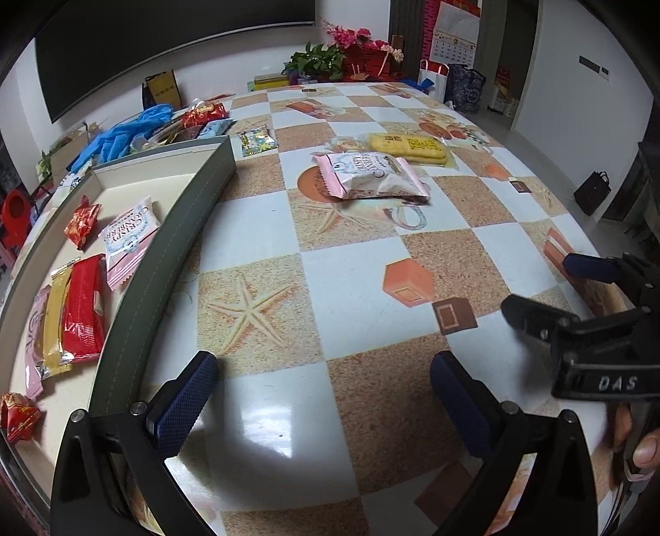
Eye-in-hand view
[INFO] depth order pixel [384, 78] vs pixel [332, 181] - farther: Pixel [384, 78].
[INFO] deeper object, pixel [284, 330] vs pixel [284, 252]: Pixel [284, 252].
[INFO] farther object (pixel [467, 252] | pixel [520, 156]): Pixel [520, 156].
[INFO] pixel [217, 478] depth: 8.0 centimetres.
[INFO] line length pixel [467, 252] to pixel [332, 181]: 10.2 centimetres.
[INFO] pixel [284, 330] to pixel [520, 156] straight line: 242.3 centimetres.
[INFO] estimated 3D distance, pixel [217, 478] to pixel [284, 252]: 12.7 centimetres.
